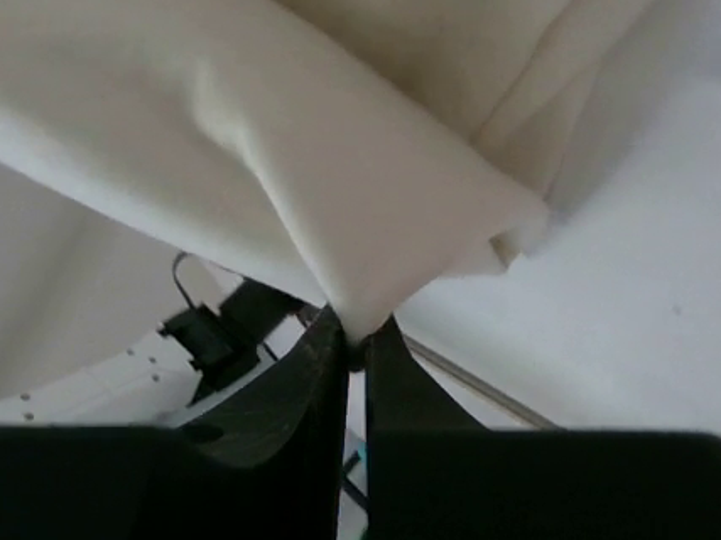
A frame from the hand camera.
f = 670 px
Which is the more faraway one, the surface at (566, 64) or the cloth @ (254, 108)? Tell me briefly.
Answer:
The surface at (566, 64), I'd say.
How far is the surface at (686, 9) from where the picture was taken? Measure in inches. Tell me briefly.
Answer:
Maybe 6.1 inches.
Let me know the depth of the surface at (385, 12). Measure in inches. Tell me briefly.
Answer:
Roughly 8.7 inches.
How far does the camera sit from the surface at (7, 294)? Measure in inches. Tell me briefly.
Answer:
Around 33.1 inches.
